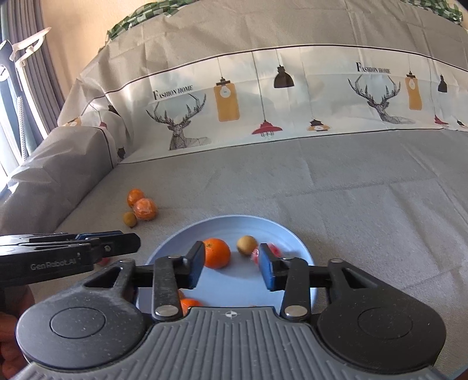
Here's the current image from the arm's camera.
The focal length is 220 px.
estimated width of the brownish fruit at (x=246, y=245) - 2.5 cm
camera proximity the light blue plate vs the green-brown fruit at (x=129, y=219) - The light blue plate
